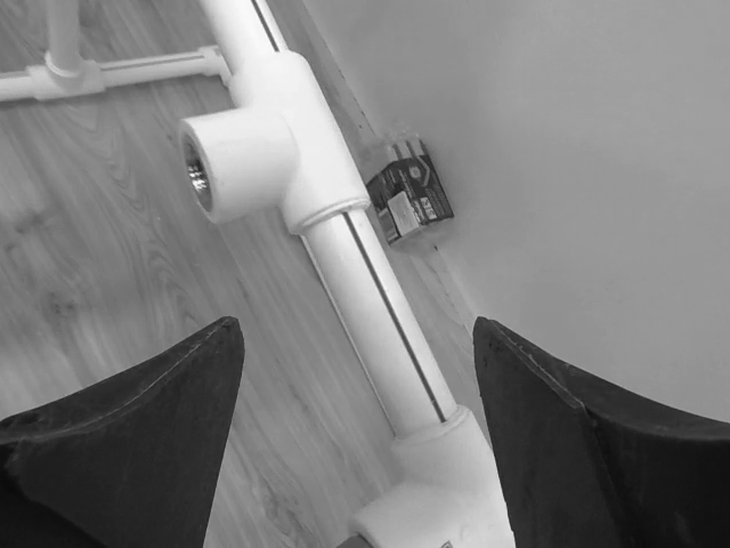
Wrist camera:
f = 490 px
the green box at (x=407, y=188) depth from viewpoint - 61.6 cm
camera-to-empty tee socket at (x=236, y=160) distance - 16.1 cm
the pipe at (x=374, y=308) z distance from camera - 17.3 cm
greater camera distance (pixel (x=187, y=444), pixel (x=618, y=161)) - Pixel (x=618, y=161)
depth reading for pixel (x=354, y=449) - 57.0 cm
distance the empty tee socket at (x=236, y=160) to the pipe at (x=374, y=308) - 6.9 cm
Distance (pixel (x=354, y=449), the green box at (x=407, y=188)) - 32.1 cm
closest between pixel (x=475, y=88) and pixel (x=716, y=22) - Pixel (x=716, y=22)
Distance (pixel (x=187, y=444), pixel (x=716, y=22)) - 48.3 cm
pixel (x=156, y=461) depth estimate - 8.7 cm
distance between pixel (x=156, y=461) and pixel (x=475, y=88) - 56.8 cm
